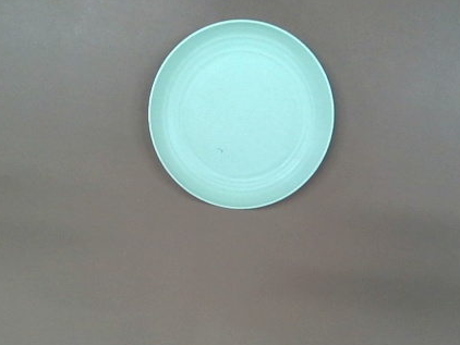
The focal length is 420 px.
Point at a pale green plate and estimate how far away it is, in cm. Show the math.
Position in the image: (242, 99)
Endpoints: (240, 20), (240, 208)
Size in the image = 208 - 20 = 188 px
Physical size ≈ 22.7 cm
Distance = focal length * physical size / size in the image = 420 * 22.7 / 188 = 50.7 cm
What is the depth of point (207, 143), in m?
0.54
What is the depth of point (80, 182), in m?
0.57
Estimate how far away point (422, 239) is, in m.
0.57
